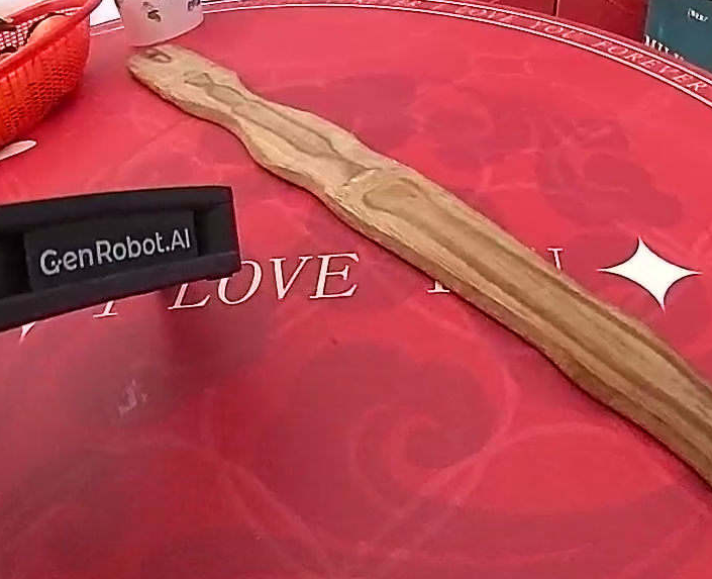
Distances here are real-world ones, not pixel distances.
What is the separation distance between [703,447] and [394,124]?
0.173 meters

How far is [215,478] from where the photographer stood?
0.140 metres

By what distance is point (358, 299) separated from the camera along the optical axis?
17.6cm

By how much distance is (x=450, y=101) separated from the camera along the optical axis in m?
0.258

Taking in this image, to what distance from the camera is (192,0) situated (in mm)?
380

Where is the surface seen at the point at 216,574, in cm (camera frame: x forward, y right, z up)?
(12.3, -3.2, -5.9)

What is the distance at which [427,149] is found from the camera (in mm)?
230

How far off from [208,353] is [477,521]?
8.7 centimetres

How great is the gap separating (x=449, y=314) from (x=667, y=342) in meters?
0.059

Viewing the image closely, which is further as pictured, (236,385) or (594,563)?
(236,385)

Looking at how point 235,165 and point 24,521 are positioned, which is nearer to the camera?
point 24,521

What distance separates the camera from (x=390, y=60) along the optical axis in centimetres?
29.9

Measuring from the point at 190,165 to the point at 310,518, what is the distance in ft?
0.547

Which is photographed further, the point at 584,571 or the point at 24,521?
the point at 24,521

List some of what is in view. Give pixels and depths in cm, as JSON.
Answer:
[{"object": "basket", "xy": [0, 91], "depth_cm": 27.5}]

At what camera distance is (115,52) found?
15.42 inches

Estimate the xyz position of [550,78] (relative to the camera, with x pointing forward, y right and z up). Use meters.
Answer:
(0.270, 0.085, 0.101)

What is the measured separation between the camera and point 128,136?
0.924 feet
